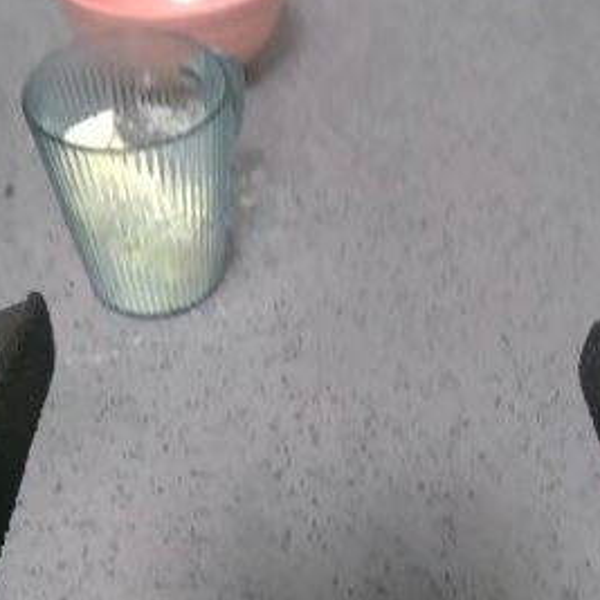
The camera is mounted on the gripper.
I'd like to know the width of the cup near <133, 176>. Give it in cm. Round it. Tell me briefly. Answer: The cup near <133, 176> measures 8 cm across.
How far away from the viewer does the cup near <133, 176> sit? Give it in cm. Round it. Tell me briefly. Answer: From the viewpoint of this photo, the cup near <133, 176> is 29 cm away.
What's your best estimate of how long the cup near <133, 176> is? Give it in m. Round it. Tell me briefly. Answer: At full length, the cup near <133, 176> measures close to 0.13 m.
